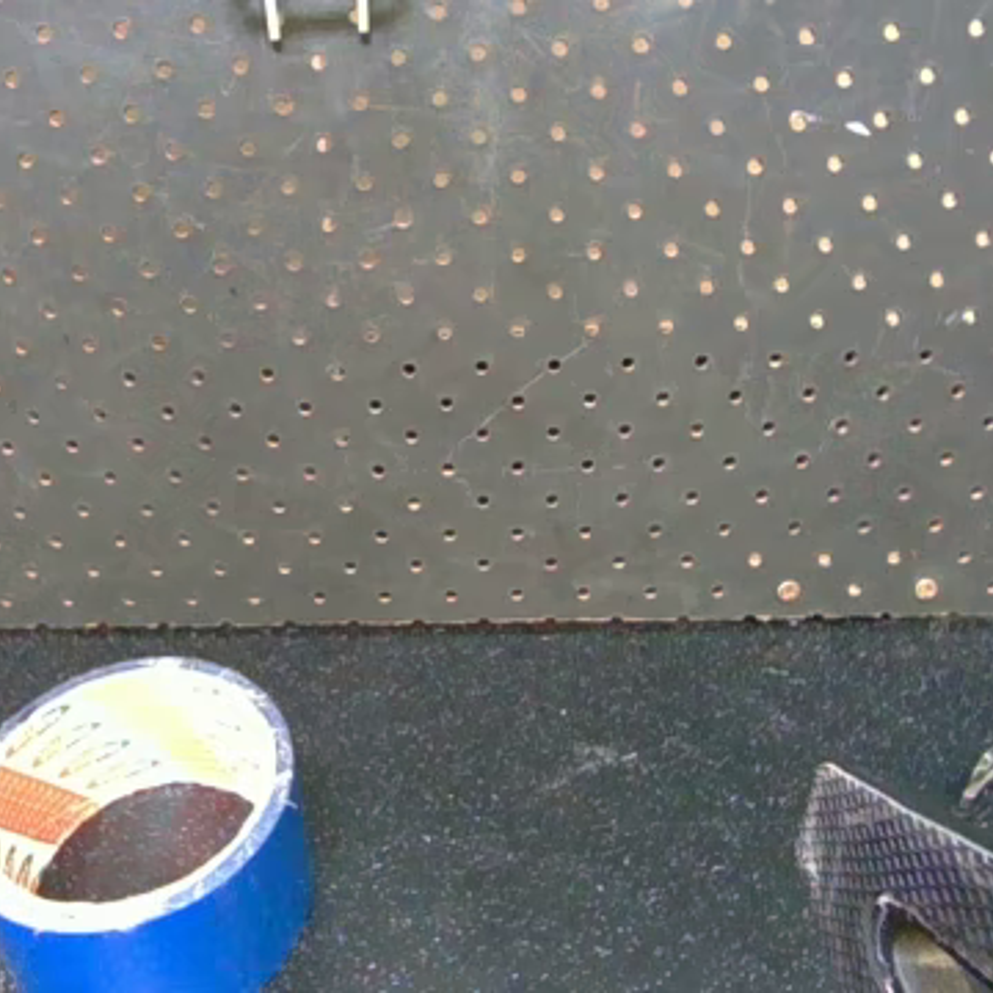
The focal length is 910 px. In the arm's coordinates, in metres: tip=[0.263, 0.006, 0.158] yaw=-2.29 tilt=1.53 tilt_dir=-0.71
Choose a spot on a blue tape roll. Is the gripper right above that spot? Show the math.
Blue tape roll: pixel (161, 917)
Spot straight below the gripper: below the image
Offset right in the image ≈ -0.058 m
Offset up in the image ≈ 0.057 m
Image right, in the arm's axes = (cos(yaw), sin(yaw)) = (cos(-2.29), sin(-2.29)) = (-0.659, -0.752)
Image up, in the arm's axes = (-sin(yaw), cos(yaw)) = (0.752, -0.659)
Move = offset right · image right + offset up · image up = -0.058 · (-0.659, -0.752) + 0.057 · (0.752, -0.659) = (0.081, 0.006) m
Goal = tip + move = (0.263, 0.006) + (0.081, 0.006) = (0.344, 0.012) m
Distance to move = √(0.081² + 0.006²) = 0.081 m
Lined up (within 0.02 m)? 0.081 ≥ 0.02, so no
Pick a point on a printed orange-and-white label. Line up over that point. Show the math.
Printed orange-and-white label: pixel (48, 787)
Spot straight below the gripper: below the image
Offset right in the image ≈ -0.109 m
Offset up in the image ≈ 0.114 m
Image right, in the arm's axes = (cos(yaw), sin(yaw)) = (cos(-2.29), sin(-2.29)) = (-0.659, -0.752)
Image up, in the arm's axes = (-sin(yaw), cos(yaw)) = (0.752, -0.659)
Move = offset right · image right + offset up · image up = -0.109 · (-0.659, -0.752) + 0.114 · (0.752, -0.659) = (0.158, 0.007) m
Goal = tip + move = (0.263, 0.006) + (0.158, 0.007) = (0.421, 0.013) m
Distance to move = √(0.158² + 0.007²) = 0.158 m
Lined up before the move (within 0.02 m)? 0.158 ≥ 0.02, so no
